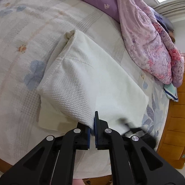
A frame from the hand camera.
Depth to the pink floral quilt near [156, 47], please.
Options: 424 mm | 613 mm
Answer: 424 mm
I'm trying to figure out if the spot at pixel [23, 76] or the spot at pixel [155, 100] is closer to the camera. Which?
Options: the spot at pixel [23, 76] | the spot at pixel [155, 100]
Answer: the spot at pixel [23, 76]
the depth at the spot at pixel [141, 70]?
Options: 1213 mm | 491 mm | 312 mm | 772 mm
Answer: 491 mm
